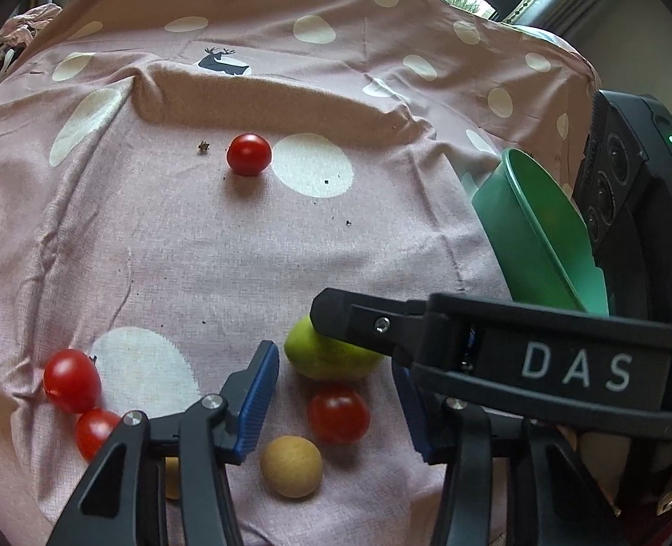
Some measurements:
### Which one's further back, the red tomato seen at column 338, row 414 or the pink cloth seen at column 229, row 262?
the pink cloth

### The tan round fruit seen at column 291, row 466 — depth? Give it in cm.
approximately 8.6 cm

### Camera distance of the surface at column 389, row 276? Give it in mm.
approximately 174 mm

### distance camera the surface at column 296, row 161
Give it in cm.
approximately 19.6 cm

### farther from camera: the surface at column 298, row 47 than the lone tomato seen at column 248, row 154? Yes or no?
yes

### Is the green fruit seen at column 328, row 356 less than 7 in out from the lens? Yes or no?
yes

